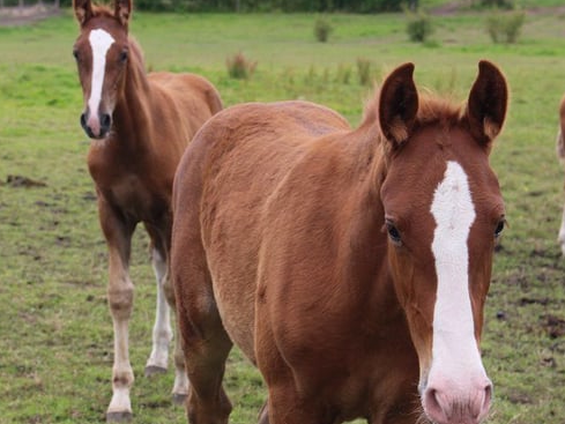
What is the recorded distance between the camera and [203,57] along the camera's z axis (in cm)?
2472

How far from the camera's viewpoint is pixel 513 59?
1011 inches

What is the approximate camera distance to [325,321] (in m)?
2.82

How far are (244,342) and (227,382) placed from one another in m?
2.78

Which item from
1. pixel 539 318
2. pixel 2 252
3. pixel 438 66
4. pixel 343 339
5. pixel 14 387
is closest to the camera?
pixel 343 339

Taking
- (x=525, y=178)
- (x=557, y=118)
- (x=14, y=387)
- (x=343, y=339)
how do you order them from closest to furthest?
(x=343, y=339), (x=14, y=387), (x=525, y=178), (x=557, y=118)

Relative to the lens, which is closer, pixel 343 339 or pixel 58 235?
pixel 343 339

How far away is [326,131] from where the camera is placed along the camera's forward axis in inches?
161

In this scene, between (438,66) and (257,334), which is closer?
(257,334)

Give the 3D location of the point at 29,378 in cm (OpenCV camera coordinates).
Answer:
(-156, 102, 622)

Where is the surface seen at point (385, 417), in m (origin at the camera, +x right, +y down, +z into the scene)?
(0.30, 0.59, 2.90)

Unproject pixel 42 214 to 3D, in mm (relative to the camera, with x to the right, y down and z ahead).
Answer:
(-2529, 25, 10705)

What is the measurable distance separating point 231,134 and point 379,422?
1655mm

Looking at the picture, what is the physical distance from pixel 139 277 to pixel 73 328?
1.43m

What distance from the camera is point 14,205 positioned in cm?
1108

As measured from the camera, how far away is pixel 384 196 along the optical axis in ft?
8.22

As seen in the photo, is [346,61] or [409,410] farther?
[346,61]

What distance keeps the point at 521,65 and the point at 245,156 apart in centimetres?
2134

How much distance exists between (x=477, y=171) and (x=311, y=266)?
66 centimetres

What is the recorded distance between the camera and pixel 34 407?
574cm

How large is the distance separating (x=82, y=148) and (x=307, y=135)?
35.2 ft

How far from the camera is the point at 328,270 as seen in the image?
2.87 metres

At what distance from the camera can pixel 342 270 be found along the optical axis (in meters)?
2.81
